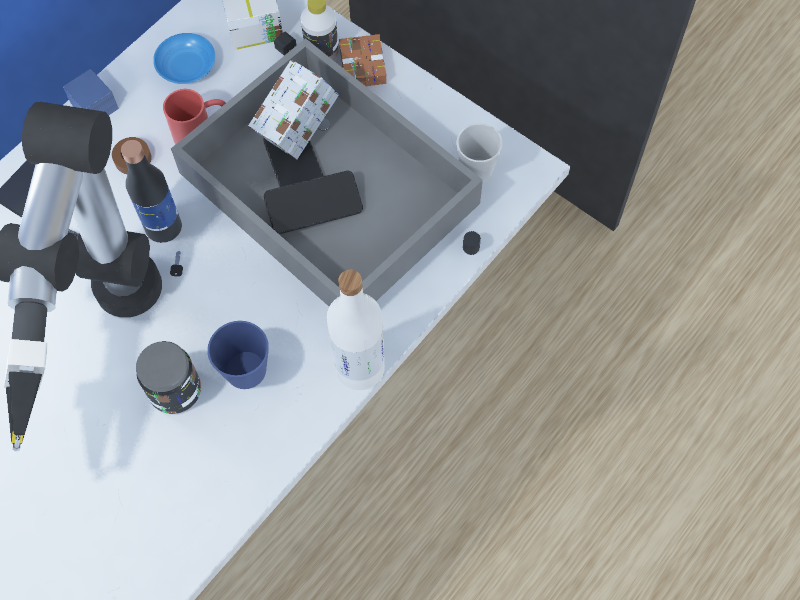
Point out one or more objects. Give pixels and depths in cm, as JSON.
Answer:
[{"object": "bowl", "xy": [184, 58], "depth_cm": 196.4}, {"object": "bottle", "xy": [356, 334], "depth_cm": 152.7}]

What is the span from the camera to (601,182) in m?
2.409

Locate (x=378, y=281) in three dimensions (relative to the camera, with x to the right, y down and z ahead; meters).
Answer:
(-0.033, -0.028, 1.716)

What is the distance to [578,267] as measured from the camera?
2490 millimetres

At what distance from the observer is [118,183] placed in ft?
6.112

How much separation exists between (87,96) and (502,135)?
0.695m

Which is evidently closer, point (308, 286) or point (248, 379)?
point (248, 379)

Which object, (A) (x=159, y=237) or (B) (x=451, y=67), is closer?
(A) (x=159, y=237)

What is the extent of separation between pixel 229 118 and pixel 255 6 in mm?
214

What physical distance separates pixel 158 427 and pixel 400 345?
0.384 meters

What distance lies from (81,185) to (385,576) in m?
1.075

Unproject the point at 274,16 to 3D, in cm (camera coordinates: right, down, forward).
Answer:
(-21.4, -48.3, 192.3)

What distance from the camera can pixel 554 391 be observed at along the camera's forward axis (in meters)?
2.367

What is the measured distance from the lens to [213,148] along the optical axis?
1.876 meters

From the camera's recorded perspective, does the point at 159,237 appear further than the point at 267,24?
No

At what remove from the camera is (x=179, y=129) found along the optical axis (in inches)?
71.88

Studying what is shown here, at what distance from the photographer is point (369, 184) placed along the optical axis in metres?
1.854

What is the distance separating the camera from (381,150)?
188.2 centimetres
